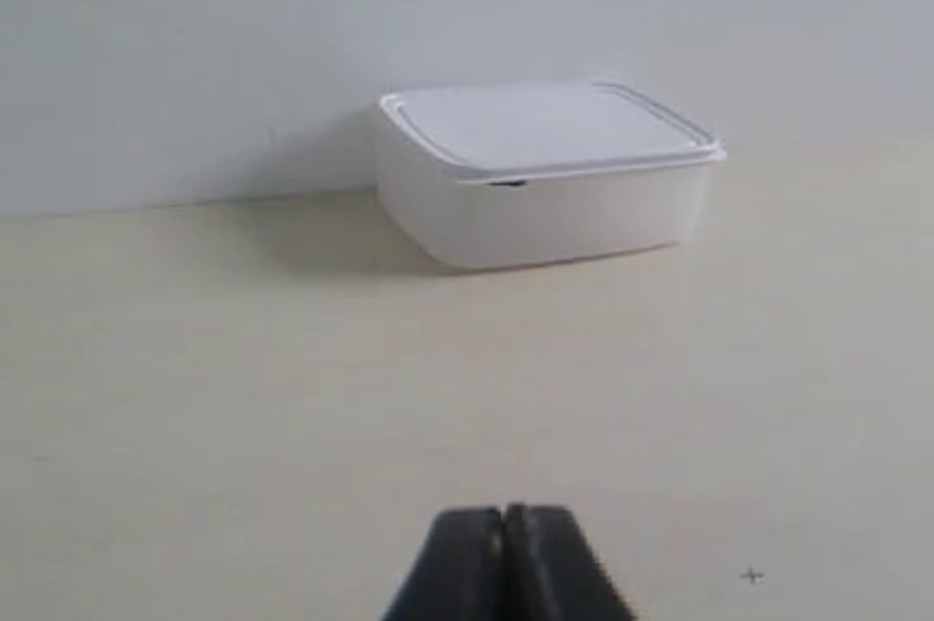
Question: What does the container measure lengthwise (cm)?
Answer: I'd put the container at 19.3 cm.

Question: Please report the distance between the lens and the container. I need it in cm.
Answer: Close to 62.7 cm.

